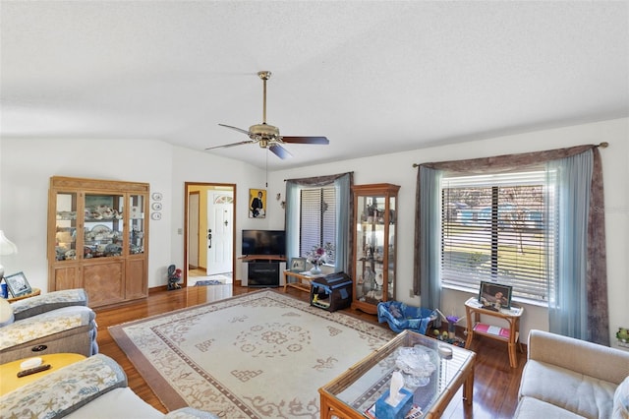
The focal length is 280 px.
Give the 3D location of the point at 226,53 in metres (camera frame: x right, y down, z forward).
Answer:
(-0.63, -1.12, 2.05)

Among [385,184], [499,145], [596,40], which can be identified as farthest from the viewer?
[385,184]

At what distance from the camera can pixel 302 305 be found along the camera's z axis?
446cm

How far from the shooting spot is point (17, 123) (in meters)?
3.17

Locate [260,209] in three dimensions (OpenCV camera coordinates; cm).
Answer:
(-119, 1, 630)

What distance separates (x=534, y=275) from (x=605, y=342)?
0.75 meters

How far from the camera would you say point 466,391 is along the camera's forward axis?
224 cm

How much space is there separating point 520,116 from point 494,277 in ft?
5.98

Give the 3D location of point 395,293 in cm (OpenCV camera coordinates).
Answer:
(118, 122, 412)

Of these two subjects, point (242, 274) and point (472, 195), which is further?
point (242, 274)

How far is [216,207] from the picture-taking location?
22.3ft

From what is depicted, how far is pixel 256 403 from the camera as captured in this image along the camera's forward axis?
7.28ft

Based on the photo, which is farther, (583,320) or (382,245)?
(382,245)

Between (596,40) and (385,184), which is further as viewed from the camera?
(385,184)

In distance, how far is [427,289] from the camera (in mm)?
3738

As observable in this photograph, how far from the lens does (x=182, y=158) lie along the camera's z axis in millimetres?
5391

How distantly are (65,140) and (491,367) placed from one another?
6147 mm

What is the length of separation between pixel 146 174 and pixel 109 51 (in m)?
3.42

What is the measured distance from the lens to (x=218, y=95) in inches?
113

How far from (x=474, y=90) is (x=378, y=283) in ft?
9.39

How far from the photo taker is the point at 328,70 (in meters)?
2.26

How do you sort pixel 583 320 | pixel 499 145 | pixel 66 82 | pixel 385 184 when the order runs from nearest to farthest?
pixel 66 82, pixel 583 320, pixel 499 145, pixel 385 184

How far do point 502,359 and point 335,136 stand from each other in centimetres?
313
